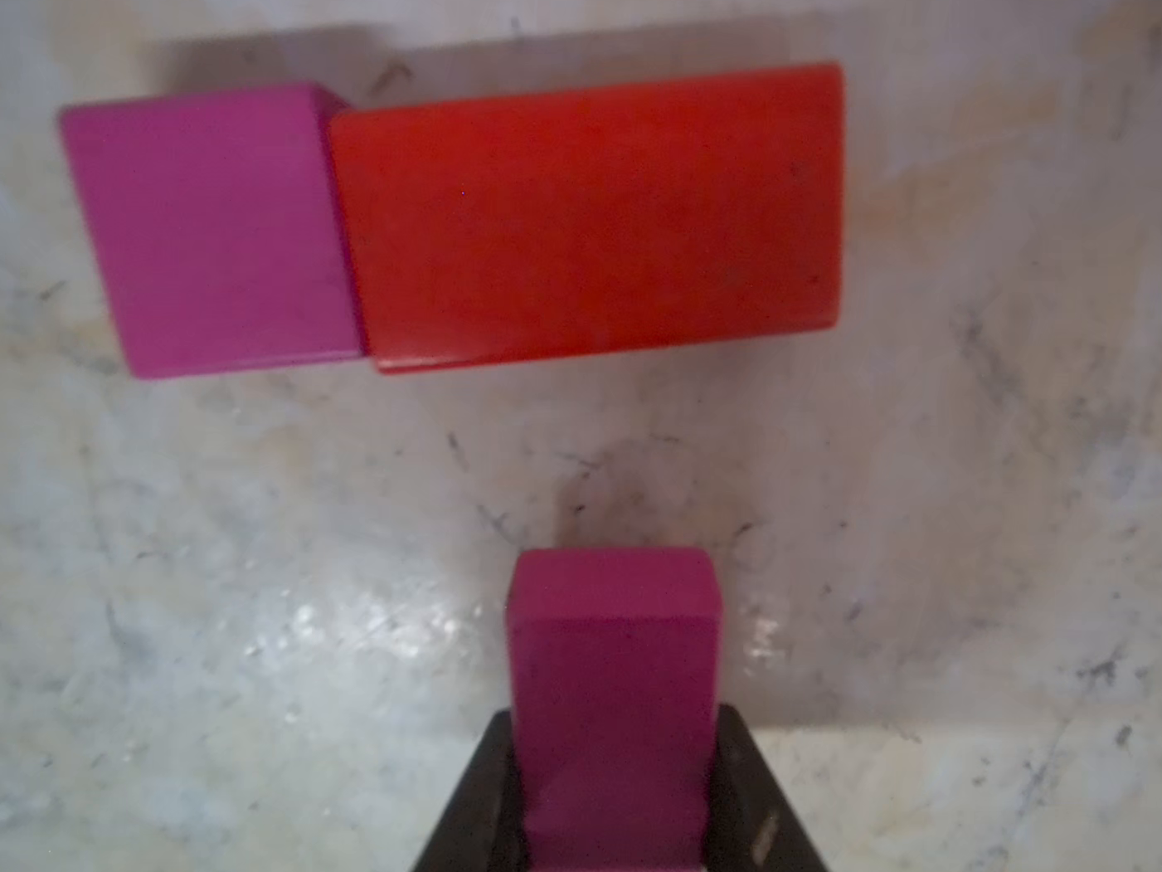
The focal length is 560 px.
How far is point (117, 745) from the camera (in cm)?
10.3
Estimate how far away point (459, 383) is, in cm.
8.9
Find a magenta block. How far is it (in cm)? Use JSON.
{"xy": [614, 638], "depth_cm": 7.5}
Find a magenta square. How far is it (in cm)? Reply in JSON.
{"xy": [211, 227], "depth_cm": 6.9}
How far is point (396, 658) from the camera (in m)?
0.10
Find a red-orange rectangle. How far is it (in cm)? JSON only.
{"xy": [593, 211], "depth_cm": 7.0}
